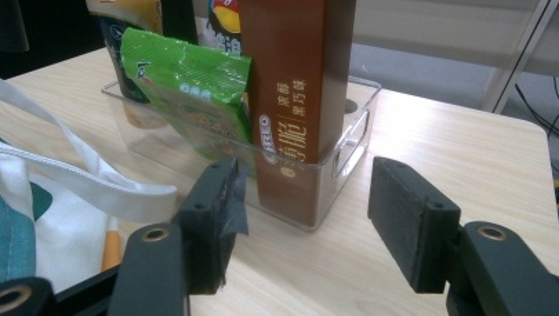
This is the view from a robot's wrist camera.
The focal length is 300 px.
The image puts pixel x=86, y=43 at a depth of 128 centimetres.
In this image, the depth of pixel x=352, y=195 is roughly 29 centimetres.
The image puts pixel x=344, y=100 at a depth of 22 centimetres.
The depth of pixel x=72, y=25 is 122 centimetres.
